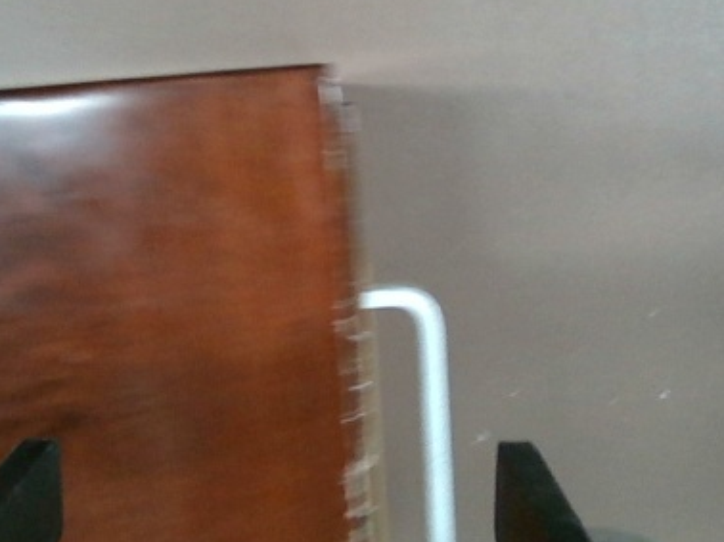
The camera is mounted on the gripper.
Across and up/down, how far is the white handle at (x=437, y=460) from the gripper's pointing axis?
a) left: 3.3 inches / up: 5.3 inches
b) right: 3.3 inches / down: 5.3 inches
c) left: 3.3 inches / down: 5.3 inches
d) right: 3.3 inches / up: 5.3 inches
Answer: b
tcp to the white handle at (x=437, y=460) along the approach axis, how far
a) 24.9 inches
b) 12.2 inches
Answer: b
